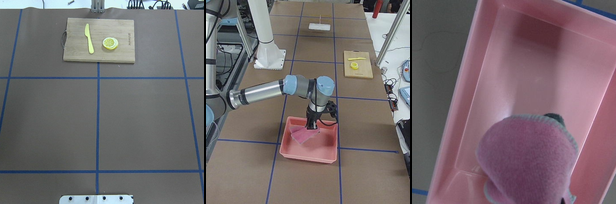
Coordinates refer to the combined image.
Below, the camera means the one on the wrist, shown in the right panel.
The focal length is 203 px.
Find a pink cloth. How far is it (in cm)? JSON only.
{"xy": [527, 162], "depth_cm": 16.9}
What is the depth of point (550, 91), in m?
0.357
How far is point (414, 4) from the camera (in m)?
0.314
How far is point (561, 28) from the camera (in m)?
0.334
